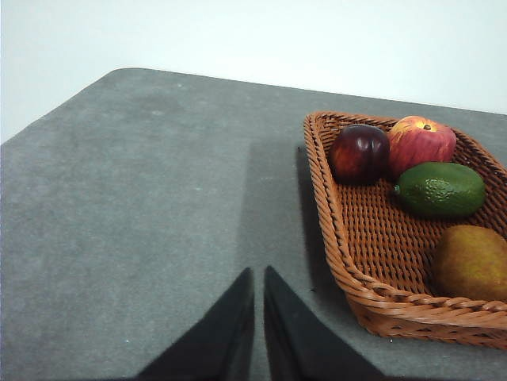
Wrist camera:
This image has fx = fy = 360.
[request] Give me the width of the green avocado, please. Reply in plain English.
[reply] The true width of the green avocado is 5.3 cm.
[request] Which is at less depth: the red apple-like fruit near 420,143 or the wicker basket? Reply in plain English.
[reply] From the camera's viewpoint, the closer of the red apple-like fruit near 420,143 and the wicker basket is the wicker basket.
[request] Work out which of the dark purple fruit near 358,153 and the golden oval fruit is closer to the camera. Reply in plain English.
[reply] Of the two, the dark purple fruit near 358,153 and the golden oval fruit, the one nearest the camera is the golden oval fruit.
